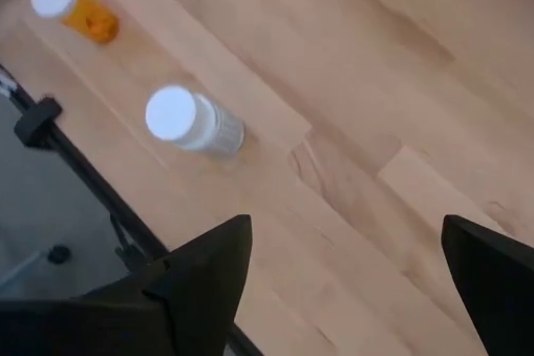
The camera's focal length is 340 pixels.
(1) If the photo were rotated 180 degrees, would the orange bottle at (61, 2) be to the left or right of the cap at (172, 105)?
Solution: right
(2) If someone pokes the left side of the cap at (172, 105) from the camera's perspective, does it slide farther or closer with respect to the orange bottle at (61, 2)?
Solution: farther
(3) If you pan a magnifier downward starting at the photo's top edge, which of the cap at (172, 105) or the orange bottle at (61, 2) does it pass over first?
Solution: the orange bottle
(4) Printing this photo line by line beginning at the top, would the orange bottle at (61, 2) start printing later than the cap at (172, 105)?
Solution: no
